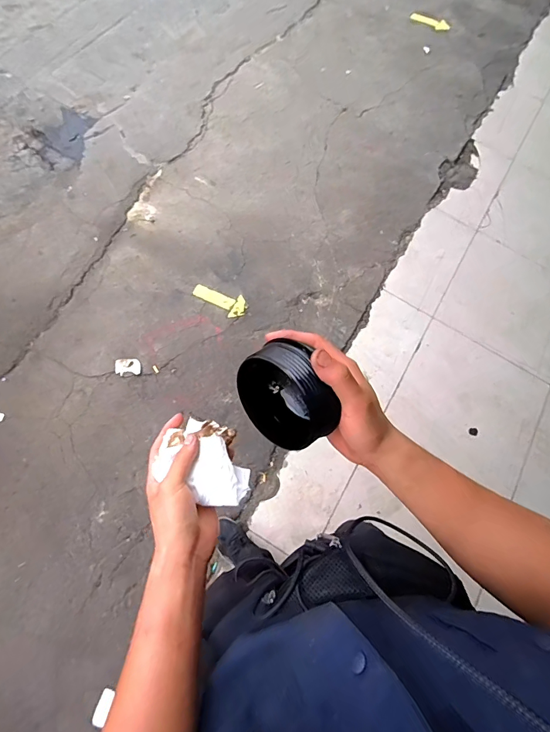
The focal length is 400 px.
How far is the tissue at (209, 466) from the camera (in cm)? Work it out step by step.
Edge pixels: (151, 471), (250, 471)
Actual size ≈ 11.9 cm
Size in pixels = 250 - 151 = 99 px
Distance = focal length × actual size / size in pixels = 400 × 11.9 / 99 = 48.1 cm
